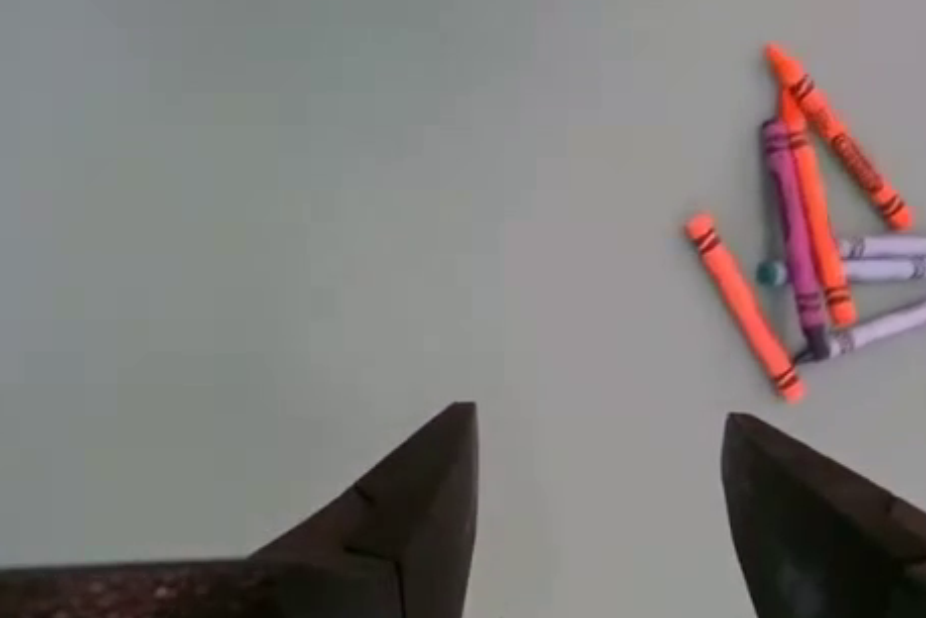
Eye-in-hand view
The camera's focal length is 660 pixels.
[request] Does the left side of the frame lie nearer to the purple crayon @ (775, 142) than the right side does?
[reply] No.
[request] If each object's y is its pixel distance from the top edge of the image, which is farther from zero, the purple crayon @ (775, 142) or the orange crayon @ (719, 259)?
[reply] The orange crayon.
